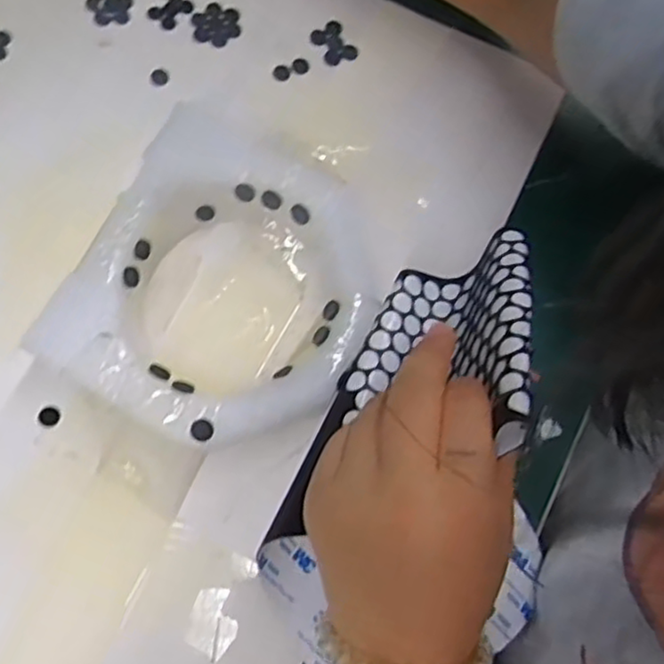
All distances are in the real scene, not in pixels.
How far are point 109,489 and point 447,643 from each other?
0.17m

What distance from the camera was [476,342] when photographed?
0.923ft

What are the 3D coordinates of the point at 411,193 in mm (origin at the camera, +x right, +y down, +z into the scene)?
(44, -76, 381)

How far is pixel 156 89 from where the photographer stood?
1.297 feet

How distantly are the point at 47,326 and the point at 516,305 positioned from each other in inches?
8.20

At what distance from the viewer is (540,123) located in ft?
1.24

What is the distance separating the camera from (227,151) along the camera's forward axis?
13.98 inches

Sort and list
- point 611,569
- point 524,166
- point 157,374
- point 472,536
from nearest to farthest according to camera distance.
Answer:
point 472,536
point 611,569
point 157,374
point 524,166

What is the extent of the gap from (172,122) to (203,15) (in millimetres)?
97

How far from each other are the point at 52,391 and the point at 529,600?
25.4 centimetres

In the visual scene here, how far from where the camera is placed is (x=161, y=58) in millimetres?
400

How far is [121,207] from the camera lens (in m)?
0.33

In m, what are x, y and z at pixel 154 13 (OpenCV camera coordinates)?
(-0.105, -0.189, 0.410)

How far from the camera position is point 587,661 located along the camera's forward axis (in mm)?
279

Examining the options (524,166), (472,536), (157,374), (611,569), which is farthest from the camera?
(524,166)

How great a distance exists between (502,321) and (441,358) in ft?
0.11

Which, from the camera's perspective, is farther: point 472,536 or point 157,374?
point 157,374

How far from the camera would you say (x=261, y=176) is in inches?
13.51

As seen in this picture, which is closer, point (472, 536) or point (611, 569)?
point (472, 536)

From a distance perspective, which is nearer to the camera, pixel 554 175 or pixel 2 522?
pixel 2 522

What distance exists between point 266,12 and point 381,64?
0.254 feet

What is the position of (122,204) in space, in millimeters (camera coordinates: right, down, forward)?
(-101, -62, 334)

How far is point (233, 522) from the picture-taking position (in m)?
0.33
